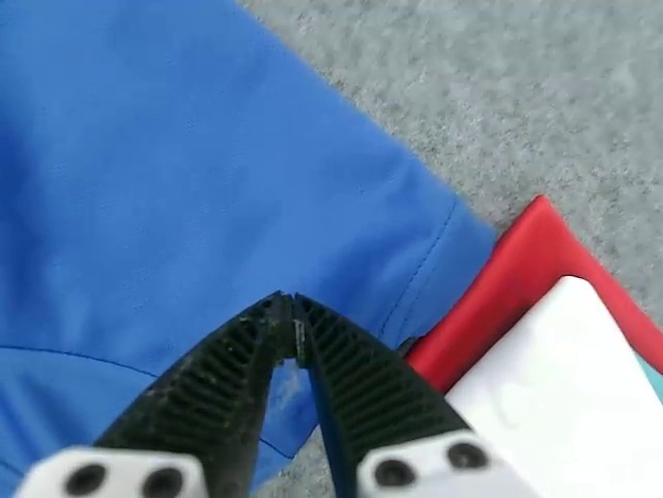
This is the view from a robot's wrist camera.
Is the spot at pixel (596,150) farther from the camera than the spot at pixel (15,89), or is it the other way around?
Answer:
The spot at pixel (596,150)
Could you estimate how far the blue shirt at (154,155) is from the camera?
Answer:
18 cm
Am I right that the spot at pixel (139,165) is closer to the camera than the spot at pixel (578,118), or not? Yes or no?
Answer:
Yes
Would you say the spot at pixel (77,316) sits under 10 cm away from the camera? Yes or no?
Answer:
No
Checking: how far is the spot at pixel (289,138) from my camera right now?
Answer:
19 cm
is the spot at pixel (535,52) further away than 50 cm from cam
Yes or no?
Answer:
No
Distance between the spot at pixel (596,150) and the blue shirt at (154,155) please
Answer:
21 cm
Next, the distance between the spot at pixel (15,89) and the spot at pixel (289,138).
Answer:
10 cm
